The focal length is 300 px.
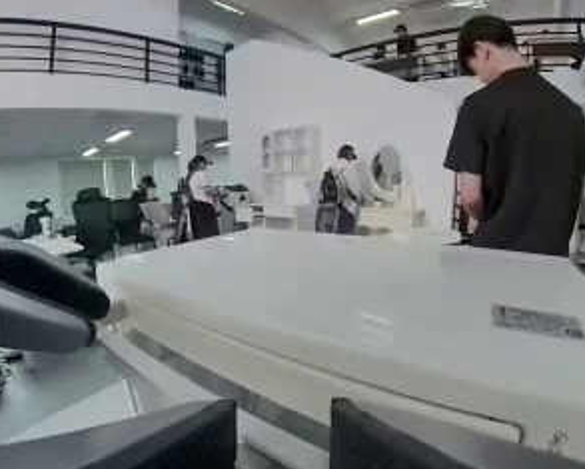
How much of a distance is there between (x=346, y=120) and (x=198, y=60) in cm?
295.1

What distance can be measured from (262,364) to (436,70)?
17.501 ft

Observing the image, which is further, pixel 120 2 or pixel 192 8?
pixel 192 8

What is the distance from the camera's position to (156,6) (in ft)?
13.04

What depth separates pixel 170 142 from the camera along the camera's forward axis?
5.21 m

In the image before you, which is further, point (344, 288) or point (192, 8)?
point (192, 8)

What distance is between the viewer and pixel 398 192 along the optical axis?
355.1 centimetres

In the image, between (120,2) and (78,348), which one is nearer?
(78,348)

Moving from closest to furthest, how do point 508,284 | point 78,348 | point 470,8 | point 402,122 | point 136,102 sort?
1. point 78,348
2. point 508,284
3. point 402,122
4. point 136,102
5. point 470,8

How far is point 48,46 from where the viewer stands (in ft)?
9.73

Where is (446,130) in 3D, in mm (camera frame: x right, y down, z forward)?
(1785, -1223, 3228)

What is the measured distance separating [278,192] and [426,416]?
164.16 inches

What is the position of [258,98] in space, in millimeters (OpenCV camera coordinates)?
(-505, -2063, 4356)

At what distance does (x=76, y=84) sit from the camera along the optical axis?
3.34m

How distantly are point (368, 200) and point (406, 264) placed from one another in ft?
11.90

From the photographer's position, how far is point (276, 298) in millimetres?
175

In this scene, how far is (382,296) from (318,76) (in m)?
4.29

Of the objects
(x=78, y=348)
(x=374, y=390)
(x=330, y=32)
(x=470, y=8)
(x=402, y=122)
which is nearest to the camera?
(x=374, y=390)

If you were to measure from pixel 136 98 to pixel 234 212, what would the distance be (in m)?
2.28

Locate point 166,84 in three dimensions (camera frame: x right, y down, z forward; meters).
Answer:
(-1.955, -2.377, 4.285)

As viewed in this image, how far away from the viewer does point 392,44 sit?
4.78 metres

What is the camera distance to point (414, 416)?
10.8 centimetres

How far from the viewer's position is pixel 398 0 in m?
5.22
